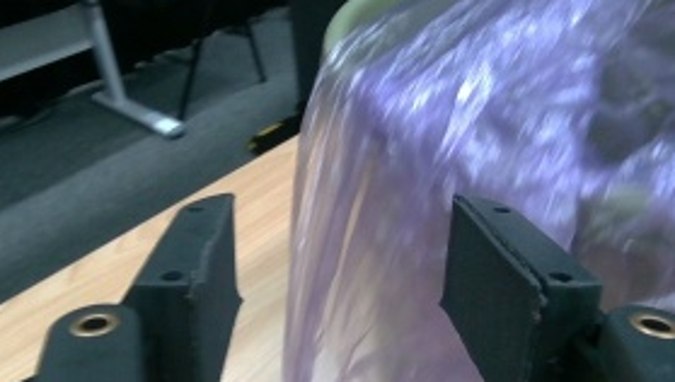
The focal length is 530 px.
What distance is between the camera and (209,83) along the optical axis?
216.5 cm

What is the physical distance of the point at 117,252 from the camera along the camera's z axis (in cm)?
38.8

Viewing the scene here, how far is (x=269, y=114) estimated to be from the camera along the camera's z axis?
1.953m

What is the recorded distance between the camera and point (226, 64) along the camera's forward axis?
2327mm

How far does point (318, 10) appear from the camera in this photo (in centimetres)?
147.4

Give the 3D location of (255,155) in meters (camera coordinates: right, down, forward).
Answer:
(-0.272, -0.113, 1.725)

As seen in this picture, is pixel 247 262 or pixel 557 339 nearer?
pixel 557 339

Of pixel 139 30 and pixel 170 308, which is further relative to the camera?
pixel 139 30

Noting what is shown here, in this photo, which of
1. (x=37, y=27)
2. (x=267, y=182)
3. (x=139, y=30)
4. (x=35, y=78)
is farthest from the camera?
(x=139, y=30)

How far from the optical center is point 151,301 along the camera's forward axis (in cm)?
7.2

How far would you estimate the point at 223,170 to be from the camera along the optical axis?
1.660m

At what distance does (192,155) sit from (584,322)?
68.30 inches

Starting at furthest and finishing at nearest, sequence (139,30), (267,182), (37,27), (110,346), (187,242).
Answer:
(139,30) → (37,27) → (267,182) → (187,242) → (110,346)

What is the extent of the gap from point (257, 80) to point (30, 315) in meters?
1.936

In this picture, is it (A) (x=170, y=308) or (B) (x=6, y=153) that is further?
(B) (x=6, y=153)

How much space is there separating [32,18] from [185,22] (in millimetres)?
642

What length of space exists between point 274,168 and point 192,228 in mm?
395

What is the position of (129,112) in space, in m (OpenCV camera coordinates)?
(-0.768, -0.289, 1.911)

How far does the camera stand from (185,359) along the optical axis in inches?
2.94

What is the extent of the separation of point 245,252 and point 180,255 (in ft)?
1.023

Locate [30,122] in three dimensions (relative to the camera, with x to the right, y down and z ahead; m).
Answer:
(-1.157, -0.260, 1.919)

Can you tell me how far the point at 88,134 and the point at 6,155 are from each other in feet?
0.910

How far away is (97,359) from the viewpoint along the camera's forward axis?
5.9 cm
